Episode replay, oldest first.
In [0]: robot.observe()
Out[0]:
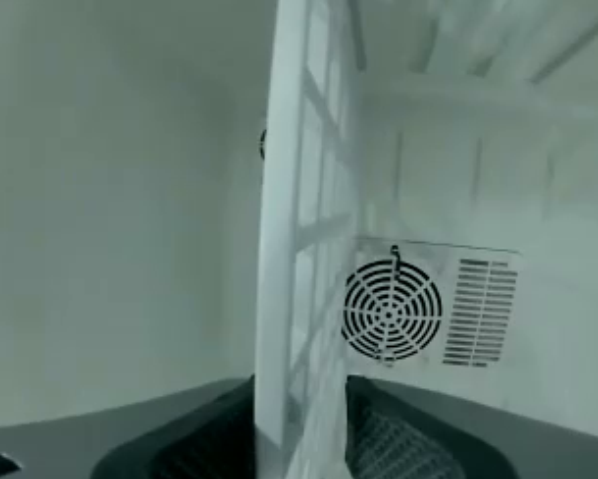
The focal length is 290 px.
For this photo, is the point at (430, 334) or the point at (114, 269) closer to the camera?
Of the point at (430, 334) and the point at (114, 269), the one in front from the camera's view is the point at (114, 269).
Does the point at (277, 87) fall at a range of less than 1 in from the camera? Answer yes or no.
No.
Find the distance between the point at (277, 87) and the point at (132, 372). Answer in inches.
The vector from the point at (277, 87) to the point at (132, 372) has a length of 7 in.
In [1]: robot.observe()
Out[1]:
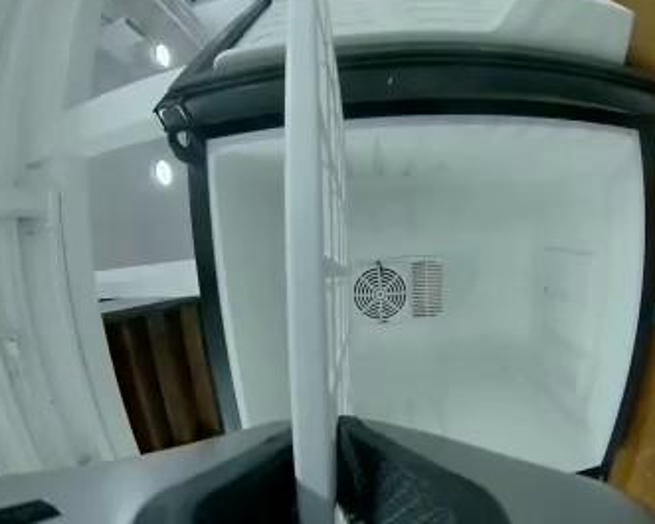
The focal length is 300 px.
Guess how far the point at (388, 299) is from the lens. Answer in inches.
From the viewpoint of this photo, the point at (388, 299) is 17 in away.
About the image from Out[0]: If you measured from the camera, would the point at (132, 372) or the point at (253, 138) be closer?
Checking the point at (132, 372) against the point at (253, 138), the one with less depth is the point at (132, 372).
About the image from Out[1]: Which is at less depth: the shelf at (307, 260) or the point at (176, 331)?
Comparing how far the shelf at (307, 260) and the point at (176, 331) are from the camera, the nearer is the shelf at (307, 260).
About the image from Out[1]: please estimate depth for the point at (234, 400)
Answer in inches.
The depth of the point at (234, 400) is 11 in.
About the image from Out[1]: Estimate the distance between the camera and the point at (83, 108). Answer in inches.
The distance between the camera and the point at (83, 108) comes out to 46 in.
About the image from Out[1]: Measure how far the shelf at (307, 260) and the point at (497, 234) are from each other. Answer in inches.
The Euclidean distance from the shelf at (307, 260) to the point at (497, 234) measures 16 in.
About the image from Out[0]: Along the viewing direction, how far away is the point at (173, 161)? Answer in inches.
The picture puts the point at (173, 161) at a depth of 7 in.
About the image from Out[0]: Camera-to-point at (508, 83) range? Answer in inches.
The distance between the lens and the point at (508, 83) is 6 in.
